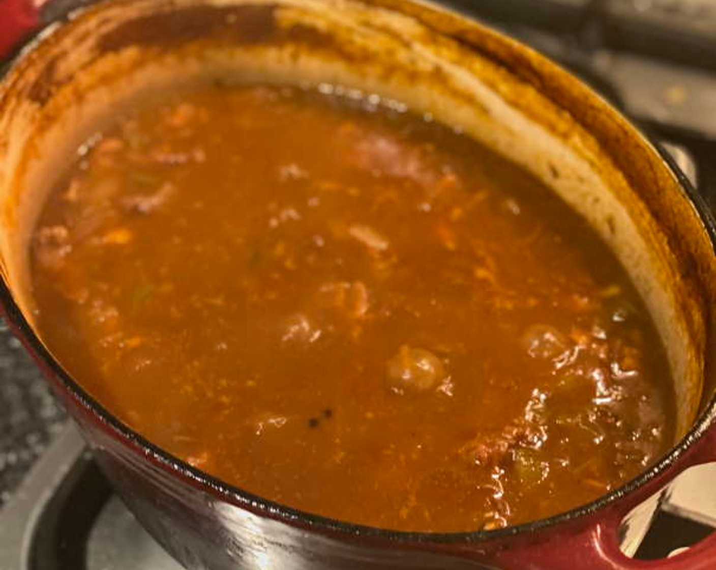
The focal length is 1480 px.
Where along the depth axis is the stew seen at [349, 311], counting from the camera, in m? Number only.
0.566
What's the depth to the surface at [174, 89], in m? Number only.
0.664
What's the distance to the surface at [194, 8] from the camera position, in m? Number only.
0.648
